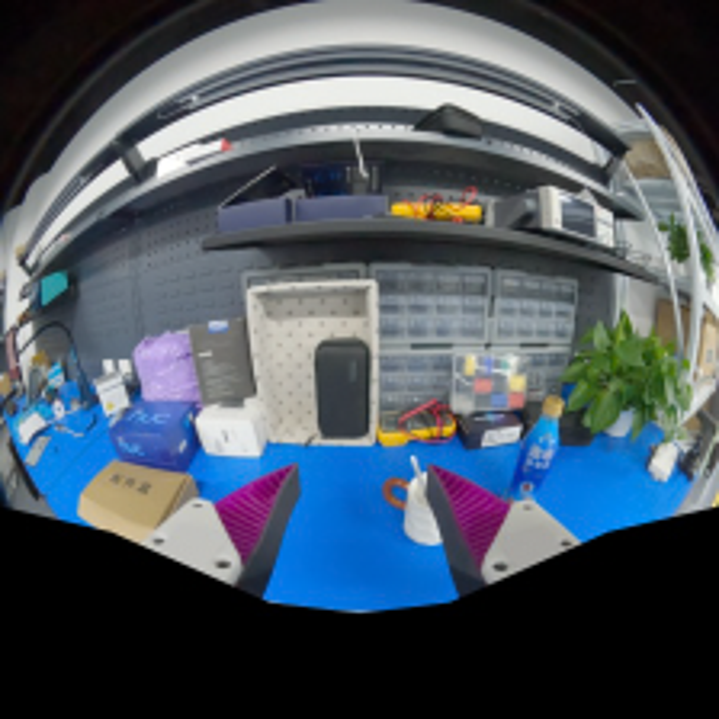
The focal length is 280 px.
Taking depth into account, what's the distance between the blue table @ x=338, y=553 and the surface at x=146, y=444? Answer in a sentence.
The distance from the blue table @ x=338, y=553 to the surface at x=146, y=444 is 438mm.

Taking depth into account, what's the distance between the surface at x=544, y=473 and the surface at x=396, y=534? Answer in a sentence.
The distance from the surface at x=544, y=473 to the surface at x=396, y=534 is 244mm.

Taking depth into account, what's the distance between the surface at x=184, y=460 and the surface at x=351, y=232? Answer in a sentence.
The distance from the surface at x=184, y=460 to the surface at x=351, y=232 is 576mm.

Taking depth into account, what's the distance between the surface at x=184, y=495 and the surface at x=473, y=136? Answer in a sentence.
The distance from the surface at x=184, y=495 to the surface at x=473, y=136 is 911mm.

